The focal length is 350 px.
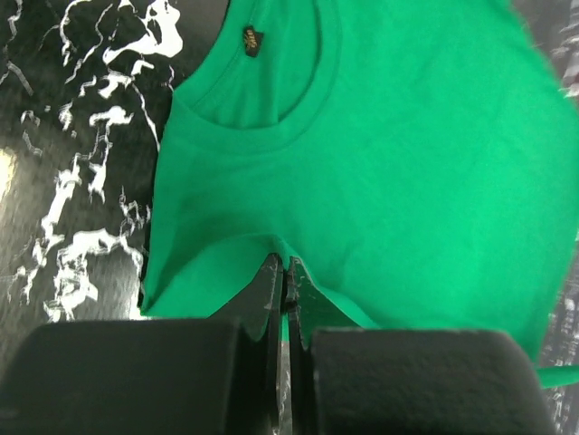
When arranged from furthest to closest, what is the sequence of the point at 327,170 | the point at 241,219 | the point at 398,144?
the point at 398,144 > the point at 327,170 > the point at 241,219

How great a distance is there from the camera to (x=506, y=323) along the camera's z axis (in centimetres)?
47.1

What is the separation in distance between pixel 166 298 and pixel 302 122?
163 millimetres

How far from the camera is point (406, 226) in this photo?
34.8 cm

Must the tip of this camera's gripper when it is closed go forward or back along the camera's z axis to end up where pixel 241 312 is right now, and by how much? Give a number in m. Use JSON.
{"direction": "back", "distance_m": 0.062}

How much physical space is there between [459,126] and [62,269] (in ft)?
1.235

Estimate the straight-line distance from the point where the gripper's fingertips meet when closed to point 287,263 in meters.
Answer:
0.016

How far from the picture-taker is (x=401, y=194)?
0.339 m

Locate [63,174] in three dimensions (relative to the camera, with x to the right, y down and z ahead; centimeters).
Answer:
(-13.2, -2.7, 20.3)

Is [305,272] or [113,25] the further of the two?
[113,25]

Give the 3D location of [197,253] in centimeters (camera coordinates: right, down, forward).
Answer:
(-6.5, 2.3, 24.7)

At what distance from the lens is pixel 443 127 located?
1.177 feet

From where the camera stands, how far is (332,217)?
0.990 feet

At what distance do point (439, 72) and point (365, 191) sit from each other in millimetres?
148

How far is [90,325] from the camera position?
3.5cm

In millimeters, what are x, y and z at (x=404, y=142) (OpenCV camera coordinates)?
(108, -74, 334)

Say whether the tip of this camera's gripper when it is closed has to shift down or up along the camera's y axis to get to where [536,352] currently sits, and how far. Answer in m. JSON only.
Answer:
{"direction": "down", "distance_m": 0.179}

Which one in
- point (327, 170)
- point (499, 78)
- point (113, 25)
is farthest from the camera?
point (499, 78)

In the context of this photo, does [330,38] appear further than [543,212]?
No

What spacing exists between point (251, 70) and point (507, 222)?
0.372 m

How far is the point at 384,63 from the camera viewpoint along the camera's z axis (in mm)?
309

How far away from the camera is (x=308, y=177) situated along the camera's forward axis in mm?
285

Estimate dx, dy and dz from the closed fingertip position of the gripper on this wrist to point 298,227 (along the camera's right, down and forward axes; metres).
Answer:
(0.008, -0.014, 0.136)

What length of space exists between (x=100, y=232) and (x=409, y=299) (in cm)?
29.2

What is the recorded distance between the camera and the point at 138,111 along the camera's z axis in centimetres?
21.9

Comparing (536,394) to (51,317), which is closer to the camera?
(536,394)

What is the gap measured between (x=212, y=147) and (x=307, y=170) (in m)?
0.079
